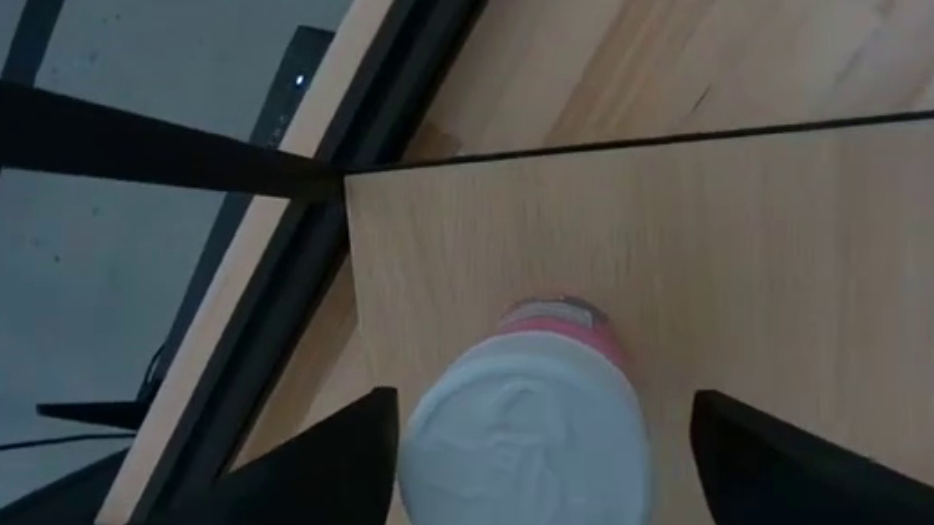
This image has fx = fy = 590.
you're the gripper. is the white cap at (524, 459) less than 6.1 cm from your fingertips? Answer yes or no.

yes

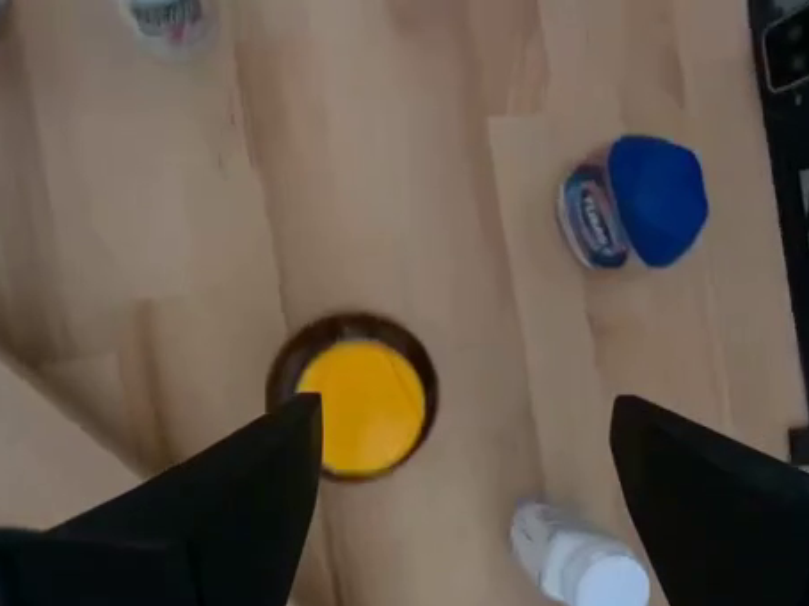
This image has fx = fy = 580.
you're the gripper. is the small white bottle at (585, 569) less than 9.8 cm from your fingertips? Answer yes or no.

no

